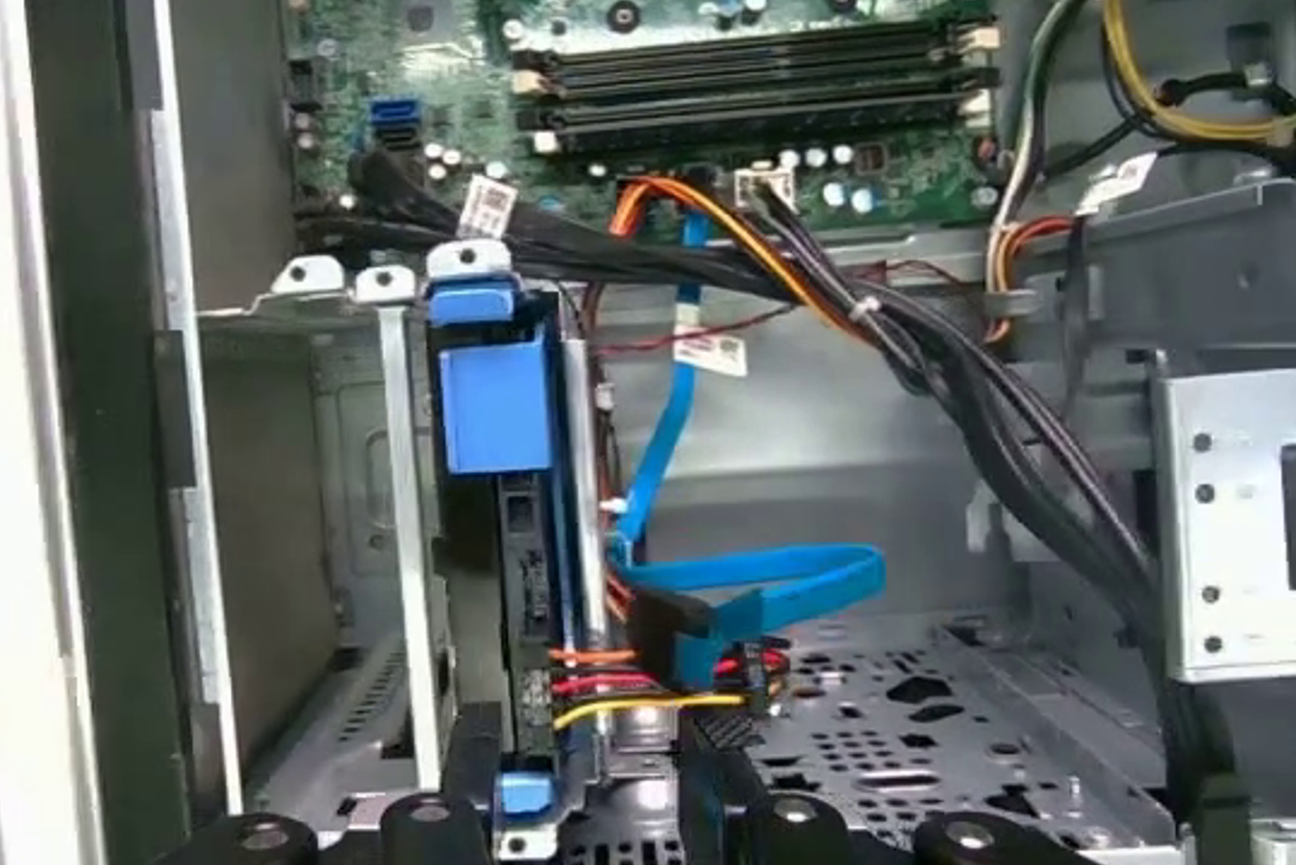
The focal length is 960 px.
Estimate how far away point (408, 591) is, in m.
0.205
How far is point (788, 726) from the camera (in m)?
0.284
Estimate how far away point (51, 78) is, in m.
0.186
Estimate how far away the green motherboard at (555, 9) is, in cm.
33.5
